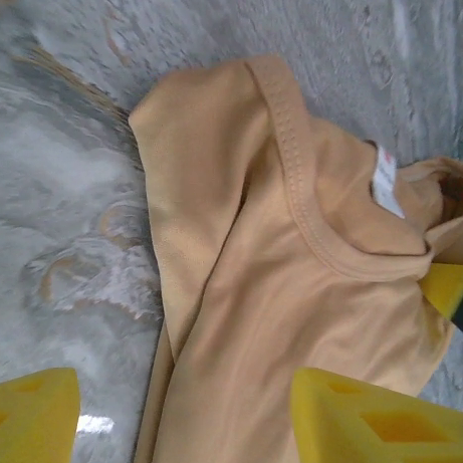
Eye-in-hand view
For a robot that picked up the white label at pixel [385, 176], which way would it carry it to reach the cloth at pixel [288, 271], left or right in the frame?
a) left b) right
a
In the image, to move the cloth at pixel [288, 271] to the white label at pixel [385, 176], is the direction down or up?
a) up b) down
a
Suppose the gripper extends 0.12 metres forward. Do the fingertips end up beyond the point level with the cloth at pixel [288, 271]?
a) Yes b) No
a
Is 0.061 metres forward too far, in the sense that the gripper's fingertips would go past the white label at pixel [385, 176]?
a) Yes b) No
b
